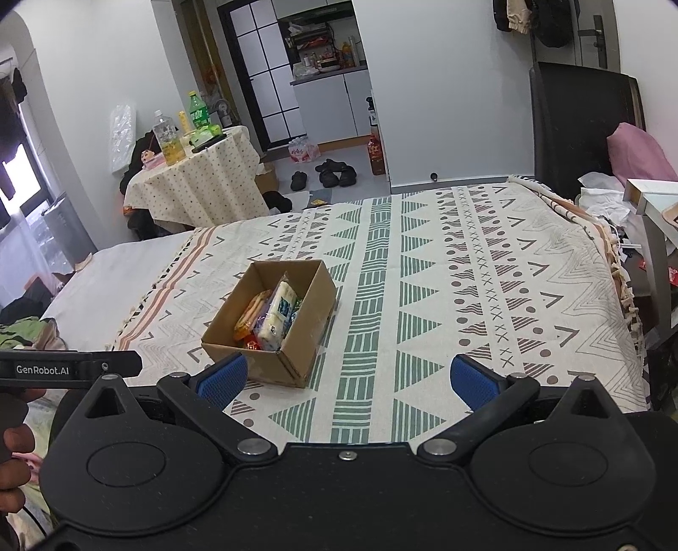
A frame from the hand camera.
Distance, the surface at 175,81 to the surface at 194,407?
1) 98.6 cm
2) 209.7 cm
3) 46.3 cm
2
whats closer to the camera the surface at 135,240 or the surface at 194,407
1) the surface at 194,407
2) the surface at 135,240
1
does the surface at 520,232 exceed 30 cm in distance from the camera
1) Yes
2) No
1
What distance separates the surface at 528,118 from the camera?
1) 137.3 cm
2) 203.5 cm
1
